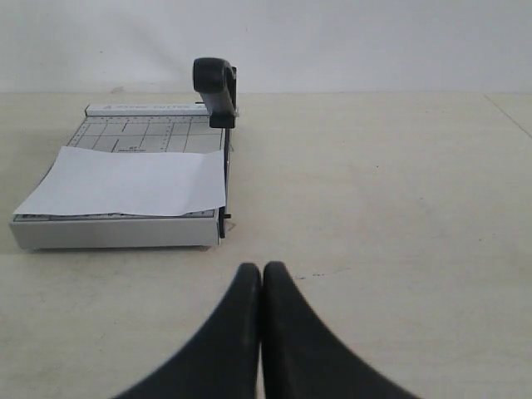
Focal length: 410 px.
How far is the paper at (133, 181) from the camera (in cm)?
40.3
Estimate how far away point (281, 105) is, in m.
0.636
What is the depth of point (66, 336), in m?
0.311
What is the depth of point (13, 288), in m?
0.347
